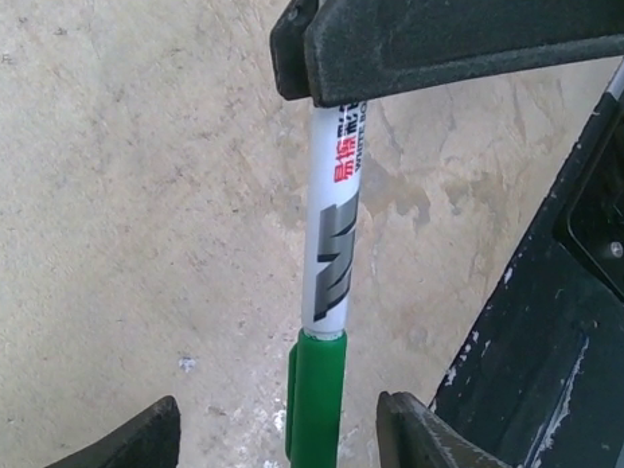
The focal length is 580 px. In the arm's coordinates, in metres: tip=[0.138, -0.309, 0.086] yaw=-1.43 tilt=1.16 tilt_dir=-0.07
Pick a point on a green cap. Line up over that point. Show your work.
Green cap: pixel (316, 366)
Going straight down, the gripper lands at: (288, 402)
Error right in the image ≈ -0.006 m (as if seen from straight overhead; perspective puts the point's pixel right of the landing spot)
Error up in the image ≈ 0.005 m
Image right, in the arm's axes = (cos(yaw), sin(yaw)) = (cos(-1.43), sin(-1.43)) = (0.140, -0.990)
Image up, in the arm's axes = (-sin(yaw), cos(yaw)) = (0.990, 0.140)
Move = error right × image right + error up × image up = -0.006 × (0.140, -0.990) + 0.005 × (0.990, 0.140) = (0.004, 0.007) m
New position = tip + move = (0.138, -0.309) + (0.004, 0.007) = (0.142, -0.302) m
Distance to move = √(0.004² + 0.007²) = 0.008 m
Already lined up (within 0.02 m)? 0.008 < 0.02, so yes
